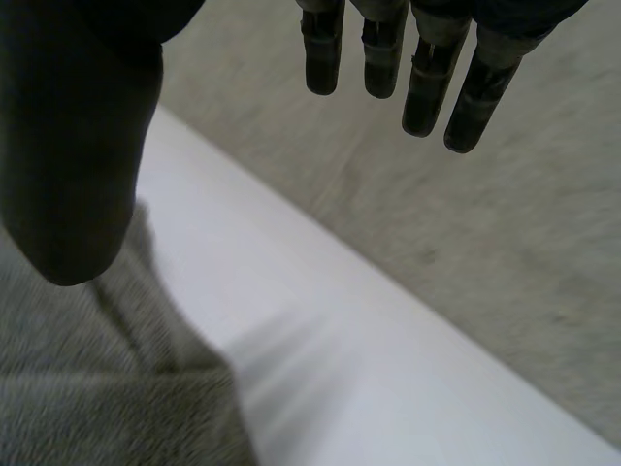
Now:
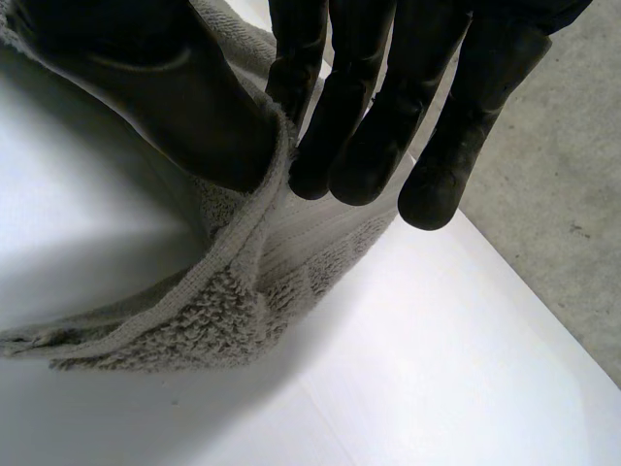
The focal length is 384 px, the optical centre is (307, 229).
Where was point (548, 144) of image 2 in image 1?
[507, 242]
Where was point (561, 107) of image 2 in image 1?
[509, 207]
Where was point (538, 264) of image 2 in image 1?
[533, 360]
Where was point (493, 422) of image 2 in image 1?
out of view
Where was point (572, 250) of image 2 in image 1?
[562, 341]
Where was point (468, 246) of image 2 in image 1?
[459, 368]
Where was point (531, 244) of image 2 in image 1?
[520, 340]
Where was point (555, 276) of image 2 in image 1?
[553, 369]
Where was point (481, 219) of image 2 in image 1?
[465, 323]
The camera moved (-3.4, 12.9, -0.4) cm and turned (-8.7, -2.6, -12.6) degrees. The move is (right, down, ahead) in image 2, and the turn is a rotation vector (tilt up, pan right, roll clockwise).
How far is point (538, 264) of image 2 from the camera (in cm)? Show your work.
In image 1: (533, 360)
Lens distortion: small
Corrected for the turn = (533, 360) rotated by (8.7, 2.6, 12.6) degrees = (518, 347)
Shift in y = 347 - 264 = 83 px
Pixels from centre = 347 - 229 = 118 px
Depth = (focal length * move down - pixels from centre * move ahead) / shift = (384 * 12.9 - 118 * (-0.4)) / 83 = (4953.6 - (-47.2)) / 83 = 5000.8 / 83 = 60.3 cm
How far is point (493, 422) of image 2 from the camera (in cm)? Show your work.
In image 1: out of view, so can't triangulate
Estimated depth ~ 26.0 cm
